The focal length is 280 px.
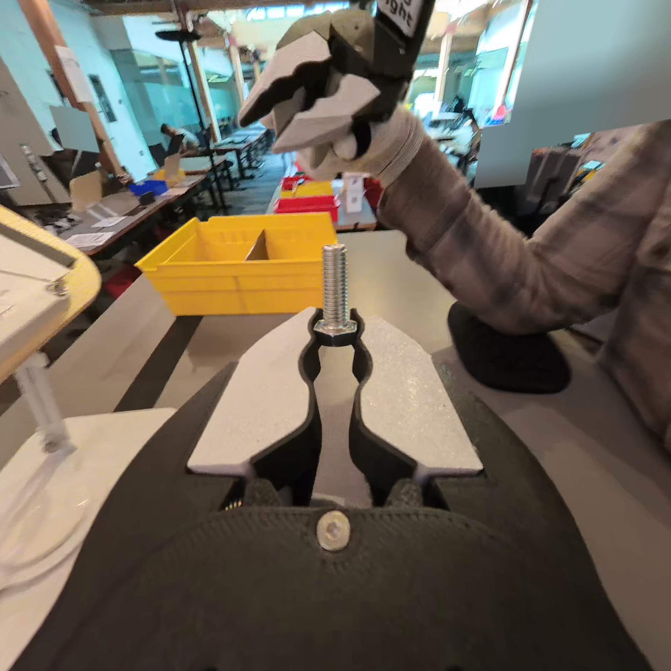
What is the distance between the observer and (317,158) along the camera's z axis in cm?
23.7

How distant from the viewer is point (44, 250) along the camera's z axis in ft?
0.792

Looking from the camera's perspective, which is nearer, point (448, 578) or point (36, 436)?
point (448, 578)

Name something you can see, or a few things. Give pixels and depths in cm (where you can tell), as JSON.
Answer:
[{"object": "grey table", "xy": [392, 276], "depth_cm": 57.1}, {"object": "dark strip", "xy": [159, 363], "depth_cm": 40.2}, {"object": "black pole lamp", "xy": [194, 92]}]

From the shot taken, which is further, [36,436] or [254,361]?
[36,436]

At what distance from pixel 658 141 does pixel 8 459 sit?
2.401 feet

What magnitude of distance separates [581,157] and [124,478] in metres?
2.485

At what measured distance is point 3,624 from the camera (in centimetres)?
19.9

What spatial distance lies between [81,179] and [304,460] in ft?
9.250

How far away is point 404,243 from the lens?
0.689m

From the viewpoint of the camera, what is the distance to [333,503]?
0.836ft

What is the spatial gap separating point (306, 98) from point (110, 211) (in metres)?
2.889

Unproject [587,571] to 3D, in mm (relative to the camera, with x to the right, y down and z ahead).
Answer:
(43, 40, 47)

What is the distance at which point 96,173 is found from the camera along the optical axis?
211.6cm

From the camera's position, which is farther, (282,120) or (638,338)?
(638,338)

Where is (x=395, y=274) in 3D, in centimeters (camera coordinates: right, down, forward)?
(12.3, -12.6, 57.8)

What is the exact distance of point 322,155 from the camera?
0.241 meters

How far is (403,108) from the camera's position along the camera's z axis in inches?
10.76
